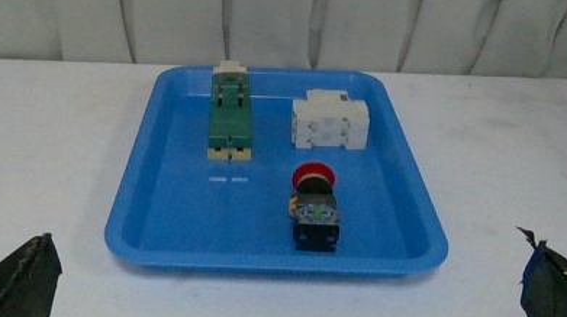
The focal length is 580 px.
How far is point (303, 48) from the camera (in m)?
0.728
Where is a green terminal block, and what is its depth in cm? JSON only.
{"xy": [229, 100], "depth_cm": 61.0}
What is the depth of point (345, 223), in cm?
49.4
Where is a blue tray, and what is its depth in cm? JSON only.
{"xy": [189, 212], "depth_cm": 50.4}
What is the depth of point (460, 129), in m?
0.636
